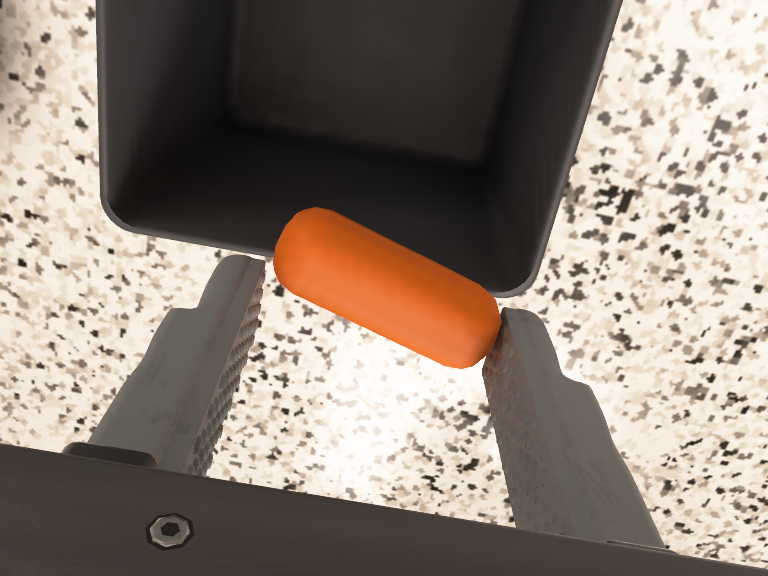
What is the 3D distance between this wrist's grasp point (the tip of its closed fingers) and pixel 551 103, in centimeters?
9.2

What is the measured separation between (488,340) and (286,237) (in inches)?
2.01

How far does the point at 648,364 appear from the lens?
0.358 metres

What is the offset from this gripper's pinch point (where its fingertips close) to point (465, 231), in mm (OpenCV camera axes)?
(31, -28, 72)

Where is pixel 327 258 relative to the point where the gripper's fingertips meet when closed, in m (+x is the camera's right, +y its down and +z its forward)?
(-0.011, -0.014, -0.022)

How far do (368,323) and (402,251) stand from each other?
1.8cm

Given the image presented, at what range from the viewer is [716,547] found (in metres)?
0.415

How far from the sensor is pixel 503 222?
0.793 feet

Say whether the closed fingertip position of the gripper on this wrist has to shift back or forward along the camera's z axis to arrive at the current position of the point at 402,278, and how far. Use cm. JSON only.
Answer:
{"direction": "back", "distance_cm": 1.9}

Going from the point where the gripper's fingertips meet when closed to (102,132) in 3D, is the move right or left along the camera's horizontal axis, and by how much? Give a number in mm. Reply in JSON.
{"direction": "left", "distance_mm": 76}

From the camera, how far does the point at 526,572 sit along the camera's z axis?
0.239ft

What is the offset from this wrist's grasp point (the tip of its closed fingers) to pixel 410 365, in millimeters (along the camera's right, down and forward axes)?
(16, 36, 201)

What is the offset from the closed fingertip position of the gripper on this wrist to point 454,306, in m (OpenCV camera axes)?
(0.017, -0.003, -0.017)

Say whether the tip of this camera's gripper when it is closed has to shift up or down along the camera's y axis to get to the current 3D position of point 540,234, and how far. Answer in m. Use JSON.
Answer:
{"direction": "up", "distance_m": 0.023}

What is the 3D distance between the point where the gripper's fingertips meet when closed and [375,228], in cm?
6.6

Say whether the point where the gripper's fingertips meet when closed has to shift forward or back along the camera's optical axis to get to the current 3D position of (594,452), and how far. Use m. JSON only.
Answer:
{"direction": "back", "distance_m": 0.049}

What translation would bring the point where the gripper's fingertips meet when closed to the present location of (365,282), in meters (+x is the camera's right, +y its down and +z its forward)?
(-0.003, -0.009, -0.020)

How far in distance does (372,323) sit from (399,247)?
0.019 m

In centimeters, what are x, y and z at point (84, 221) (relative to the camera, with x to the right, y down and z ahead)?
(-15.2, -3.4, 33.7)

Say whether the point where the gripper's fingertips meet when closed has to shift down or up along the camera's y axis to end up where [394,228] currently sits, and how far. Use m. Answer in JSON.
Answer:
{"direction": "up", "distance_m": 0.028}
